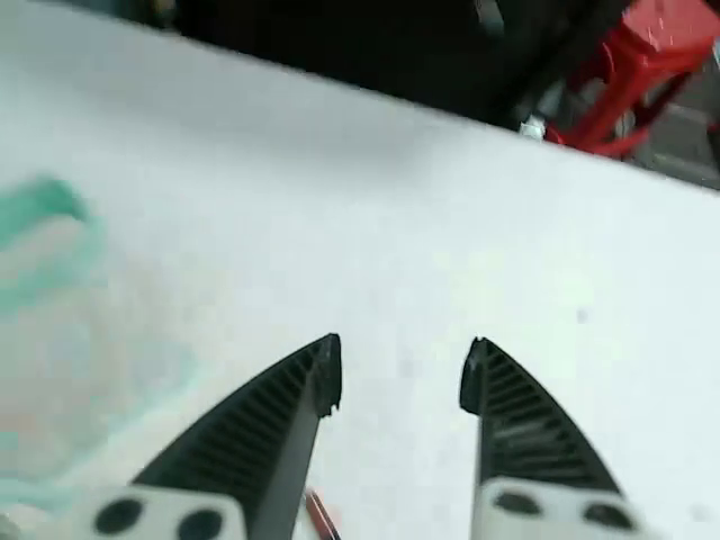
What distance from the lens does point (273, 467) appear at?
8.7 cm

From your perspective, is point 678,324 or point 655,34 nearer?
point 678,324

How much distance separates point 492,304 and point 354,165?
0.518 ft

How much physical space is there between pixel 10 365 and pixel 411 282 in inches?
10.26

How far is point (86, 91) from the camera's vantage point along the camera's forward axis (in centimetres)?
42.3

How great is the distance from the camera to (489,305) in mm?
374

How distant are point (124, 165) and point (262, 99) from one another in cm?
12.8

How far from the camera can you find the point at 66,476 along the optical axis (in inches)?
11.11

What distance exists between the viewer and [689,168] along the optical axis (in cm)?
147.4

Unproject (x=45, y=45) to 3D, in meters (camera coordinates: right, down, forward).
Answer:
(-0.287, -0.198, 0.444)

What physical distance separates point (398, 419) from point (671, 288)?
0.802 feet

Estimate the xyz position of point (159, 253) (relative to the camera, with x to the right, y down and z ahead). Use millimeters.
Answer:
(-150, -12, 358)

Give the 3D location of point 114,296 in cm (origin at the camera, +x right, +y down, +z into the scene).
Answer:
(-17.1, 1.7, 33.8)

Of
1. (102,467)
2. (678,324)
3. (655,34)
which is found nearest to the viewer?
(102,467)

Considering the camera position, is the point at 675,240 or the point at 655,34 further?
the point at 655,34

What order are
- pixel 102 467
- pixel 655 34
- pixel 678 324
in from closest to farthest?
pixel 102 467, pixel 678 324, pixel 655 34

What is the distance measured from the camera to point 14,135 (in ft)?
1.289

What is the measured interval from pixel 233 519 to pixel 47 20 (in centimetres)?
54.5

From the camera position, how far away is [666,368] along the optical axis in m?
0.370

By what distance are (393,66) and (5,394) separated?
0.433 metres

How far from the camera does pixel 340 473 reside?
1.007 ft

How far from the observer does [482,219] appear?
16.12 inches

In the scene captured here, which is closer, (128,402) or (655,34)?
(128,402)
